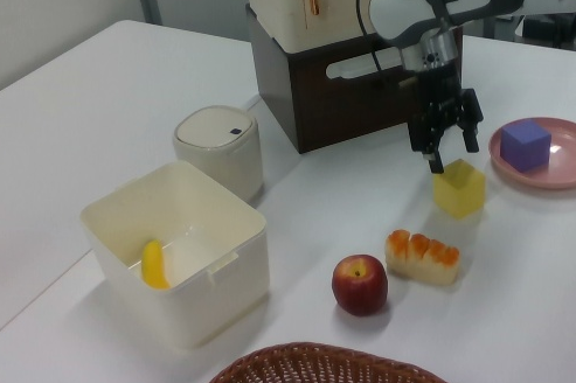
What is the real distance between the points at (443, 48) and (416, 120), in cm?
11.6
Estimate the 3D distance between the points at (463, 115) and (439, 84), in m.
0.081
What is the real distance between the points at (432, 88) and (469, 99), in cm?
9.8
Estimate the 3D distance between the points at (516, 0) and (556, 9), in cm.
4.6
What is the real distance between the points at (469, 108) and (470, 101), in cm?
1.9
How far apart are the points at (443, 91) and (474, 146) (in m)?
0.135
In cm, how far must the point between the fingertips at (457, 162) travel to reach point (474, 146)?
4.5
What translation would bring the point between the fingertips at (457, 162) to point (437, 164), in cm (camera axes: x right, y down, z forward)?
-3.8, -0.1, -3.8
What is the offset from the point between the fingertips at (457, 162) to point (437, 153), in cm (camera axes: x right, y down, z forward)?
-3.9, -1.8, -4.4
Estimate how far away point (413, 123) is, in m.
1.086
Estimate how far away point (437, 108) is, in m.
1.101
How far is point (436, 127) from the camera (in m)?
1.110
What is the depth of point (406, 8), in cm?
91.9
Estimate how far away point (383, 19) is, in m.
0.949
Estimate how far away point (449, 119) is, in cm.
110.4
